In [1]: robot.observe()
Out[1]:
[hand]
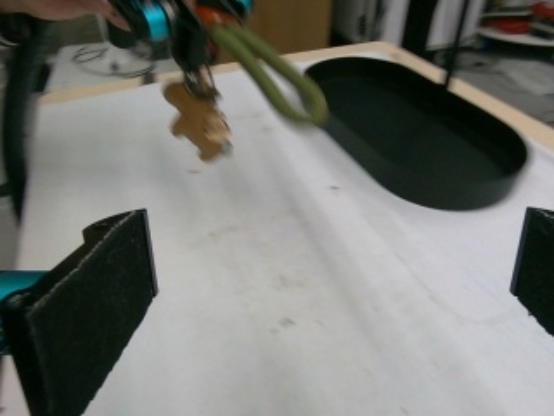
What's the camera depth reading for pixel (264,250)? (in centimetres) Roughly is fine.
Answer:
29 centimetres
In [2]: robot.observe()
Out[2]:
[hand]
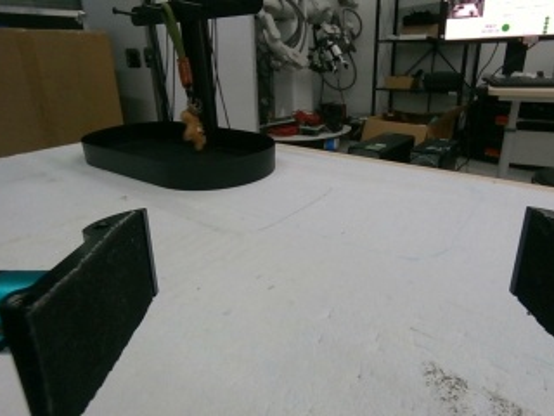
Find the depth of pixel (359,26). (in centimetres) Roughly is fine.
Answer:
303 centimetres
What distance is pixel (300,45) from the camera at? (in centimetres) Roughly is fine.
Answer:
270 centimetres
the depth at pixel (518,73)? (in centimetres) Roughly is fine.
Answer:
145 centimetres
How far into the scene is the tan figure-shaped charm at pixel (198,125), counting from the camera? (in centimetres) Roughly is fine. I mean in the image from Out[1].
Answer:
24 centimetres
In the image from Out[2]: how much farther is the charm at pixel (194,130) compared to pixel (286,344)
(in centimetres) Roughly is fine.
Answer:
34 centimetres
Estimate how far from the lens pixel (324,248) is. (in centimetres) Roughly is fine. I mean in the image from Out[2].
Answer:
27 centimetres
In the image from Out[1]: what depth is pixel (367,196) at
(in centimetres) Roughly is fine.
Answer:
34 centimetres
